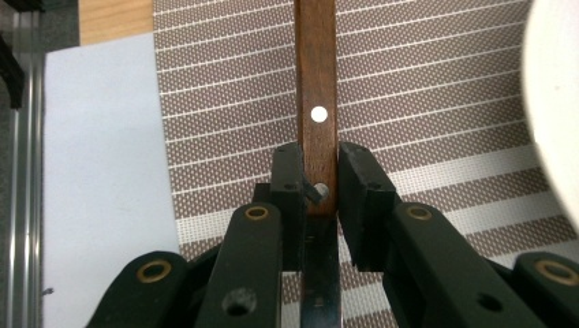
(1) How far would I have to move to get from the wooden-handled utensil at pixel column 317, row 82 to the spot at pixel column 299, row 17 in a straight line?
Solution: about 0.024 metres
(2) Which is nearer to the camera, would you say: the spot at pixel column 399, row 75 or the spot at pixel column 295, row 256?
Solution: the spot at pixel column 295, row 256
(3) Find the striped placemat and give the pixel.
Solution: column 232, row 116
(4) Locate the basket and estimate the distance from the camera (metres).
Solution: The camera can't see the basket from here.
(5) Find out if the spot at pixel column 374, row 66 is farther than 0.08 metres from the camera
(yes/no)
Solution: yes
